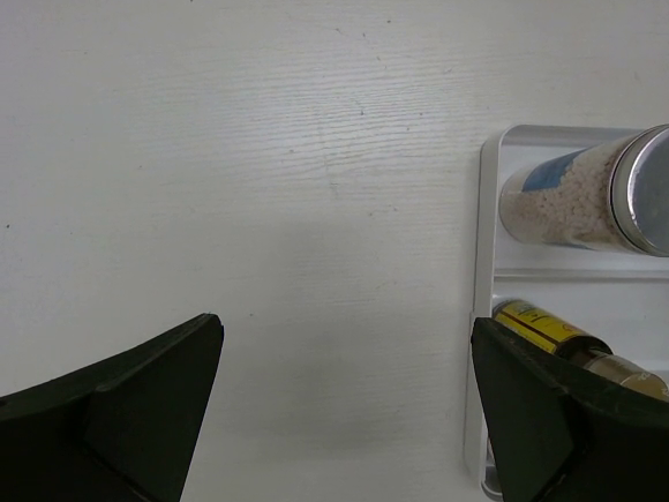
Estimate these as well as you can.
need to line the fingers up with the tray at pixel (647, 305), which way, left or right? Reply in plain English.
Relative to my fingers, the tray at pixel (647, 305) is on my right.
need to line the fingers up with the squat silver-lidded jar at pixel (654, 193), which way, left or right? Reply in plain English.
Relative to my fingers, the squat silver-lidded jar at pixel (654, 193) is on my right.
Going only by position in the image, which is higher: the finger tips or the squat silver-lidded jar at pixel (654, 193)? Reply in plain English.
The squat silver-lidded jar at pixel (654, 193) is higher in the image.
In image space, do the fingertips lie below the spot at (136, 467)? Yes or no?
No.
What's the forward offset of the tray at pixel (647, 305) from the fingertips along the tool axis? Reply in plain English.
Depth-wise, along the approach, the tray at pixel (647, 305) lies in front of the fingers by 12.7cm.
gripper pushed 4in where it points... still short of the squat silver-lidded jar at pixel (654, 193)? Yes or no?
No
